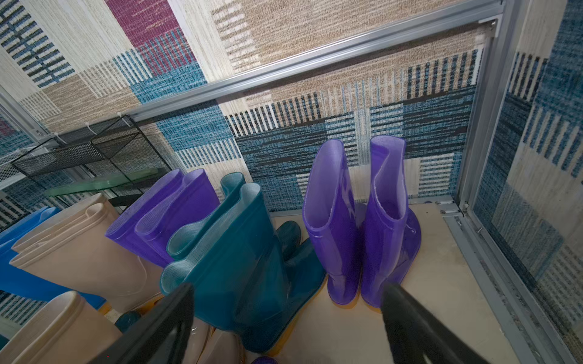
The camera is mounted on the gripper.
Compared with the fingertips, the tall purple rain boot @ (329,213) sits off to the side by five centimetres to the right.
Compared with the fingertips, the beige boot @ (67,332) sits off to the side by twenty-five centimetres to the left.
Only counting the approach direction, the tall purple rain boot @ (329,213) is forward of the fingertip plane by fourteen centimetres.
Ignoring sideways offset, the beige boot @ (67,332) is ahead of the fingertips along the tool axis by seven centimetres.
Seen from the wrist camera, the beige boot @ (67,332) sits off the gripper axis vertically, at sixteen centimetres down.
